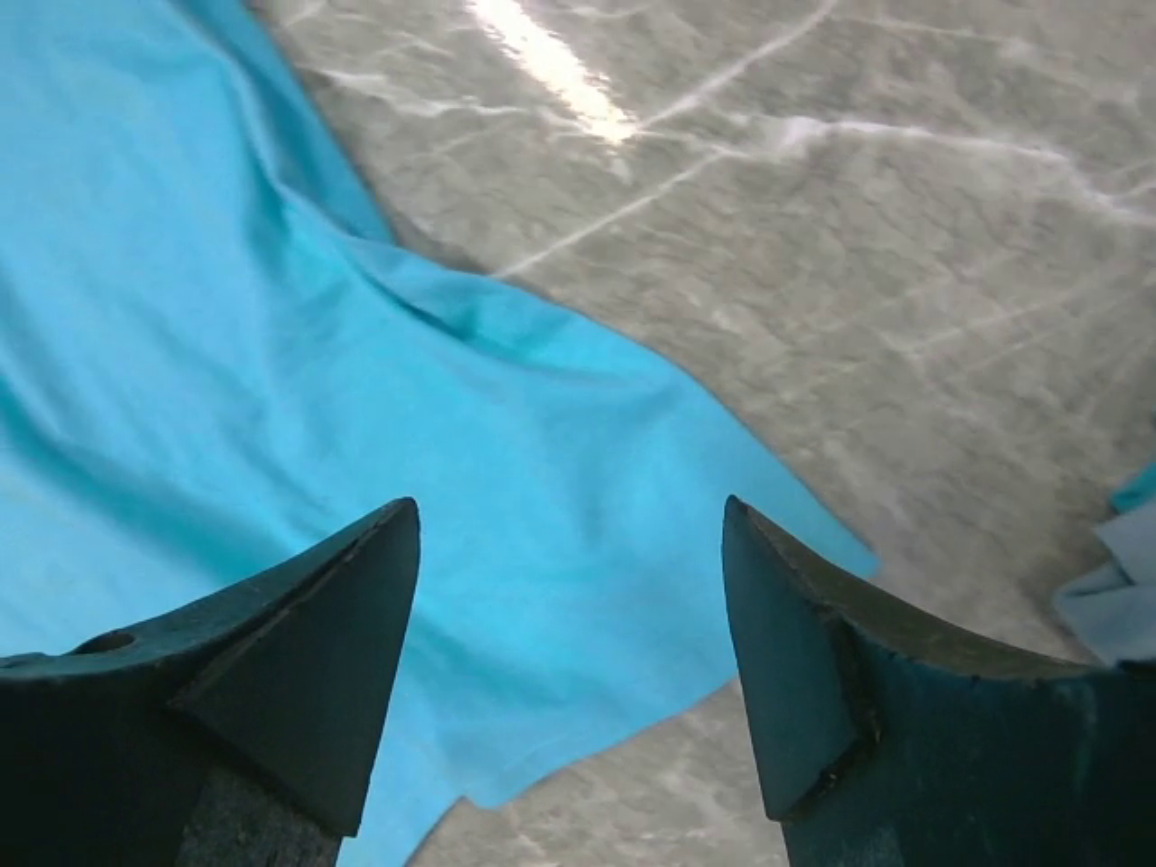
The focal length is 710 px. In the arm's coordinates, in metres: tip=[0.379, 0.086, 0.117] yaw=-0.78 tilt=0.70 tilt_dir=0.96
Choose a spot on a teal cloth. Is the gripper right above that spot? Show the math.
Teal cloth: pixel (235, 371)
Where the gripper would land: (622, 427)
Gap right in the picture ≈ -0.145 m
Gap up in the picture ≈ 0.018 m
Picture right, in the arm's axes = (cos(yaw), sin(yaw)) = (cos(-0.78), sin(-0.78)) = (0.711, -0.703)
Picture up, in the arm's axes = (-sin(yaw), cos(yaw)) = (0.703, 0.711)
Move = gap right × picture right + gap up × picture up = -0.145 × (0.711, -0.703) + 0.018 × (0.703, 0.711) = (-0.090, 0.115) m
Goal = tip + move = (0.379, 0.086) + (-0.090, 0.115) = (0.289, 0.201) m
Distance to move = √((-0.090)² + 0.115²) = 0.146 m
Lined up (within 0.02 m)? 0.146 ≥ 0.02, so no
